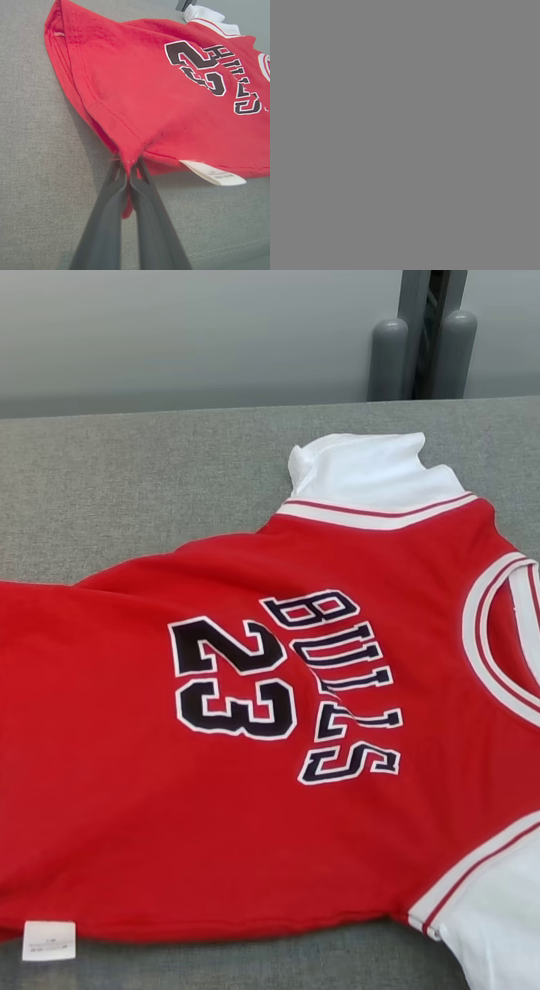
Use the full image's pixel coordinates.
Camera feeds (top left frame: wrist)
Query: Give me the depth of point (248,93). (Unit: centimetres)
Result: Maybe 29.3 cm.
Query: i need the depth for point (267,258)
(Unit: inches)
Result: About 8.1 in from the camera.
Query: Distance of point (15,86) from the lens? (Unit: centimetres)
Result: Roughly 20.4 cm from the viewpoint.
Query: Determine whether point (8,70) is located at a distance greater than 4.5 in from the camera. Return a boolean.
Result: True
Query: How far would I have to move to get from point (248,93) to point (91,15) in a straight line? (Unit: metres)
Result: ~0.262 m
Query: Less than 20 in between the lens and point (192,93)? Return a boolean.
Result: True
